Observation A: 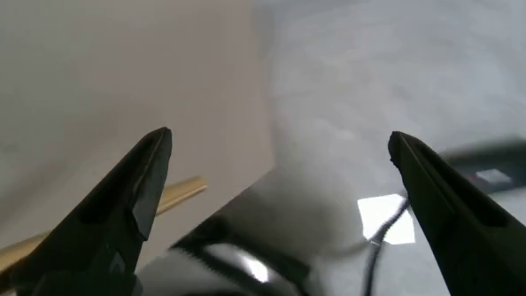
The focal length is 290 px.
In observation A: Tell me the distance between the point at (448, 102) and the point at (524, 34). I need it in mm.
They're about 198 millimeters apart.
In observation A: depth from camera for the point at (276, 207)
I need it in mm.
Somewhere near 749 millimeters.
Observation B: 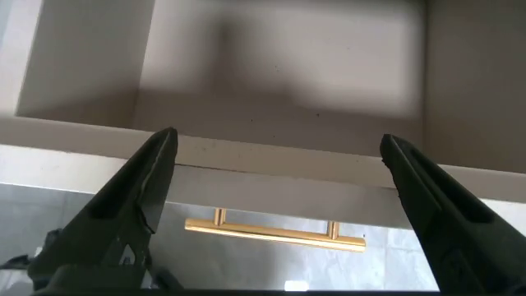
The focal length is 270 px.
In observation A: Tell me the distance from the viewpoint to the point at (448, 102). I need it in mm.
640 millimeters.
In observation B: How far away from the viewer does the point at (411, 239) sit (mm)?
About 604 millimeters from the camera.
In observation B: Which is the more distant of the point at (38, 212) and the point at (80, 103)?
The farther one is the point at (38, 212).
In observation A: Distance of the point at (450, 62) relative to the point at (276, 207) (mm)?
Around 521 millimeters, point to point.
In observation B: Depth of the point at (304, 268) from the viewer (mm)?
598 millimeters from the camera.
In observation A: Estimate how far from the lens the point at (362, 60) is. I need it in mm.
Its depth is about 675 millimeters.
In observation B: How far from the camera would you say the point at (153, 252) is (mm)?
The point at (153, 252) sits about 608 millimeters away.
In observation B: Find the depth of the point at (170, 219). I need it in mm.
The point at (170, 219) sits about 616 millimeters away.
